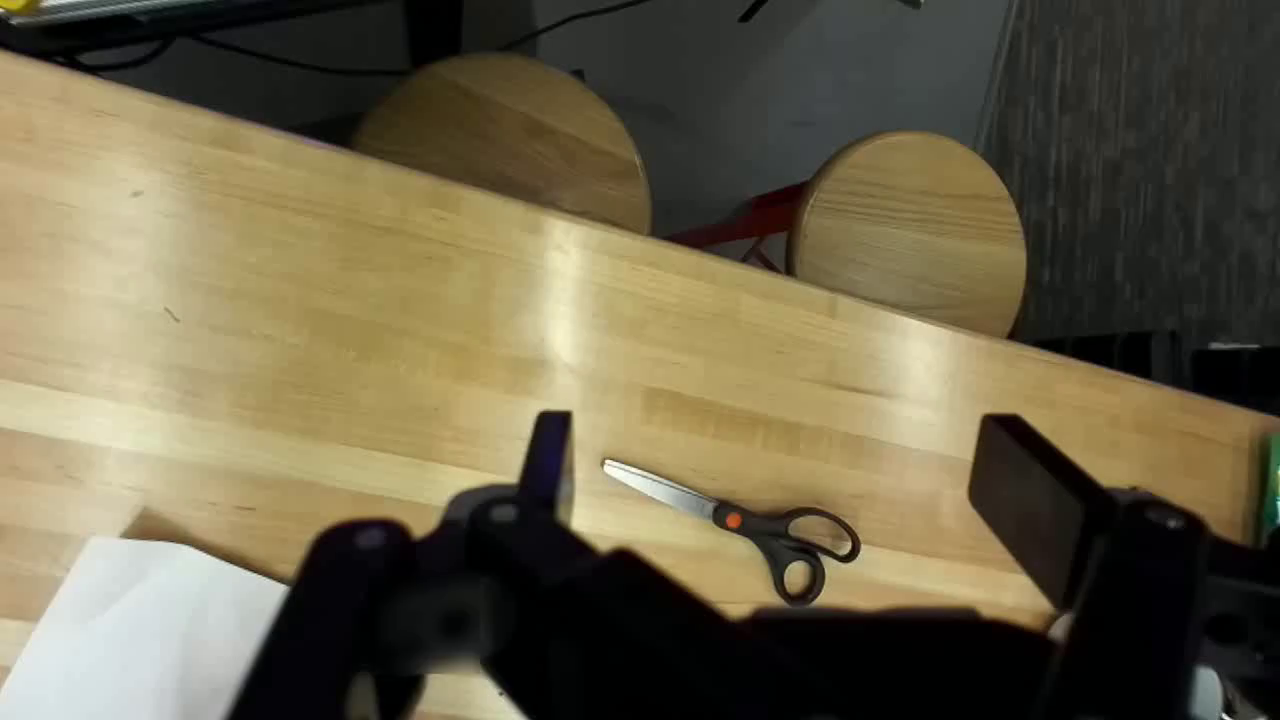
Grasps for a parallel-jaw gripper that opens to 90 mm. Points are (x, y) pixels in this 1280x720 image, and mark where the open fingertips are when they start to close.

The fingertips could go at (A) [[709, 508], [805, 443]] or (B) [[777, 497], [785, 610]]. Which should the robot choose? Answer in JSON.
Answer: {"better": "B", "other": "finger_hits_object"}

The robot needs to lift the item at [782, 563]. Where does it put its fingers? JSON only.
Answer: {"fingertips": [[747, 562], [816, 489]]}

